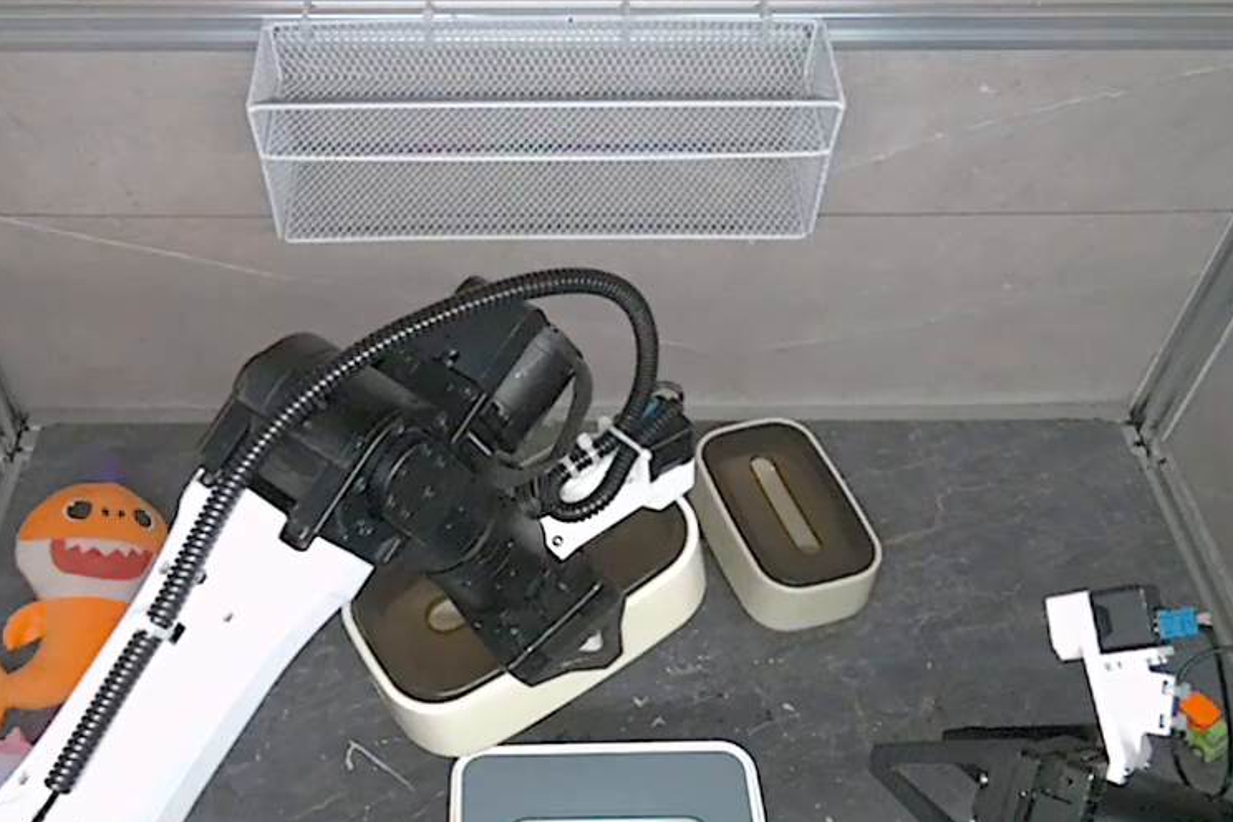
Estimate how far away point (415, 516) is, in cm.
46.5
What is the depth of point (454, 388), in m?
0.50
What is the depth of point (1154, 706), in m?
0.57
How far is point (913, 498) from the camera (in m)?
1.17
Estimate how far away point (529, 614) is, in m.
0.58
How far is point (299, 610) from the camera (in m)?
0.45
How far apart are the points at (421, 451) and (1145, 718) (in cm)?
37.2
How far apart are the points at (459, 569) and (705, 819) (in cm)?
25.5
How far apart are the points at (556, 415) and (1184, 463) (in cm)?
98.6
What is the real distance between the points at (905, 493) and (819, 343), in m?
0.17
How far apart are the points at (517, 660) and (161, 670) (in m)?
0.19
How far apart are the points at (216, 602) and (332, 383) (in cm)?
9.0
